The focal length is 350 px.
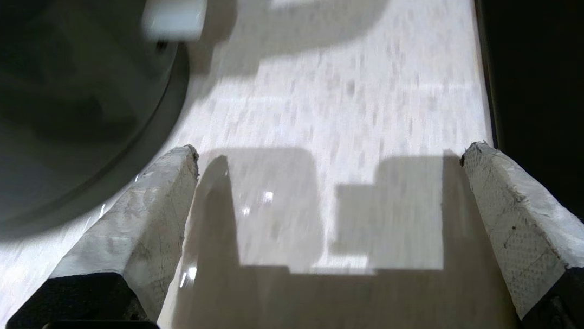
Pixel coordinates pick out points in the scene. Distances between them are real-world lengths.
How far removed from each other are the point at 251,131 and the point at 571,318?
0.115 m

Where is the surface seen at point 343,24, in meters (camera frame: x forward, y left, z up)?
(0.163, -0.024, 0.064)

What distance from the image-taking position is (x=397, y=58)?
0.498ft

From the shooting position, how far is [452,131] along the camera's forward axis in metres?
0.135

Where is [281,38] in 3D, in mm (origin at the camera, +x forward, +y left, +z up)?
(163, 5, 57)

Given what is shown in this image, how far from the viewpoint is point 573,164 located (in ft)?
0.402

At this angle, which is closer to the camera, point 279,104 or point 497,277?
point 497,277

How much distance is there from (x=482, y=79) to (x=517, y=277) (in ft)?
0.294

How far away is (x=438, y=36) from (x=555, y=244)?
109 millimetres

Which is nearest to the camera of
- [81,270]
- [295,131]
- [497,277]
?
[81,270]

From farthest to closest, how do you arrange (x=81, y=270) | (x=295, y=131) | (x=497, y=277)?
(x=295, y=131) → (x=497, y=277) → (x=81, y=270)

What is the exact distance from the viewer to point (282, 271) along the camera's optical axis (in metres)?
0.122

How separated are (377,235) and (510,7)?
11.9 cm

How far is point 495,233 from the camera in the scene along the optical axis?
97 mm

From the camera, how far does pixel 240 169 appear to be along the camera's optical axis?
0.456ft

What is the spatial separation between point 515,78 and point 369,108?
0.059 metres

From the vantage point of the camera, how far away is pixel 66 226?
5.43 inches

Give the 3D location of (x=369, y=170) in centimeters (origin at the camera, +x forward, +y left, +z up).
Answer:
(13.3, -2.9, -0.2)

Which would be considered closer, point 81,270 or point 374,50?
point 81,270

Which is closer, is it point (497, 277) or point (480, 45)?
point (497, 277)

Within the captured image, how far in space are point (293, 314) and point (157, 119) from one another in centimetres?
9.2

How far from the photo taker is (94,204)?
0.138 m

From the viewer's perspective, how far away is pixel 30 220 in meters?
0.133
